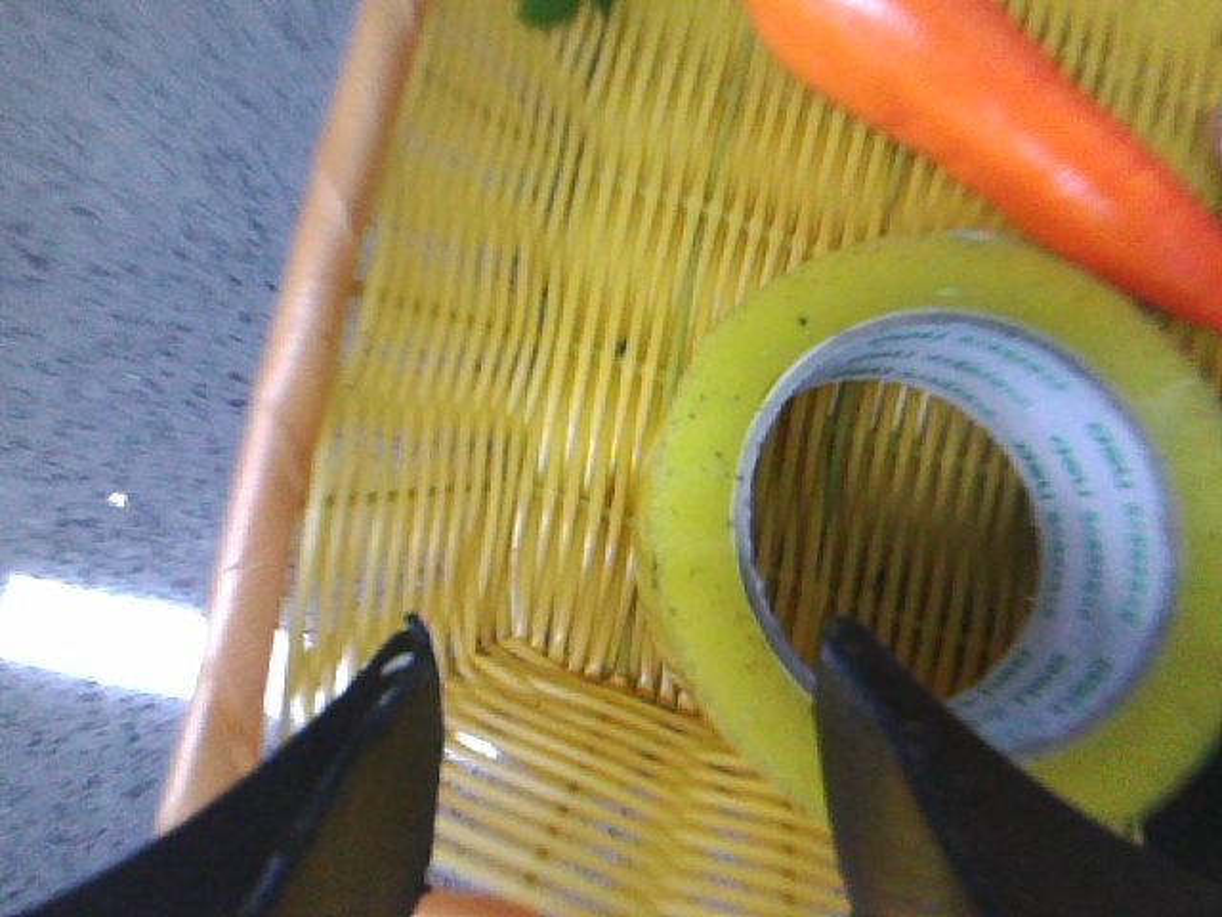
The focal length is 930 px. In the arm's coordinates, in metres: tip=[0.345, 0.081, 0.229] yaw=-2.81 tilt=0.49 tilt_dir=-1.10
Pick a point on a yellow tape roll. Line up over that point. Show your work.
Yellow tape roll: at (1100, 698)
Going straight down, the gripper lands at: (655, 628)
Offset right in the picture ≈ 0.084 m
Offset up in the picture ≈ -0.012 m
Picture right, in the arm's axes = (cos(yaw), sin(yaw)) = (cos(-2.81), sin(-2.81)) = (-0.946, -0.326)
Picture up, in the arm's axes = (-sin(yaw), cos(yaw)) = (0.326, -0.946)
Move = offset right × picture right + offset up × picture up = 0.084 × (-0.946, -0.326) + (-0.012) × (0.326, -0.946) = (-0.083, -0.016) m
Goal = tip + move = (0.345, 0.081) + (-0.083, -0.016) = (0.262, 0.065) m
Length of the move = √((-0.083)² + (-0.016)²) = 0.085 m
Lined up before moving (within 0.02 m)? 0.085 ≥ 0.02, so no
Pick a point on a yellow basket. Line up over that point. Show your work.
Yellow basket: at (541, 209)
Going straight down, the gripper lands at: (655, 628)
Offset right in the picture ≈ -0.024 m
Offset up in the picture ≈ 0.101 m
Picture right, in the arm's axes = (cos(yaw), sin(yaw)) = (cos(-2.81), sin(-2.81)) = (-0.946, -0.326)
Picture up, in the arm's axes = (-sin(yaw), cos(yaw)) = (0.326, -0.946)
Move = offset right × picture right + offset up × picture up = -0.024 × (-0.946, -0.326) + 0.101 × (0.326, -0.946) = (0.056, -0.088) m
Goal = tip + move = (0.345, 0.081) + (0.056, -0.088) = (0.401, -0.007) m
Length of the move = √(0.056² + (-0.088)²) = 0.104 m
Lined up before moving (within 0.02 m)? 0.104 ≥ 0.02, so no
